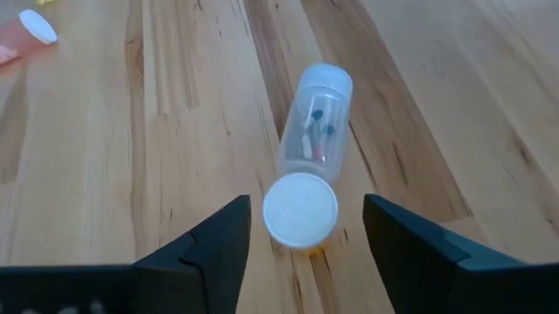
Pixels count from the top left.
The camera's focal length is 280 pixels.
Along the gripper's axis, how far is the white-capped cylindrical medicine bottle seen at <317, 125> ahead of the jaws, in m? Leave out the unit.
0.055
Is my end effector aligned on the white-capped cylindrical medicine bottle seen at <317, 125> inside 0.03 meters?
Yes
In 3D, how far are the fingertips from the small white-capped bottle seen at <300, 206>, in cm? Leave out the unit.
1.4
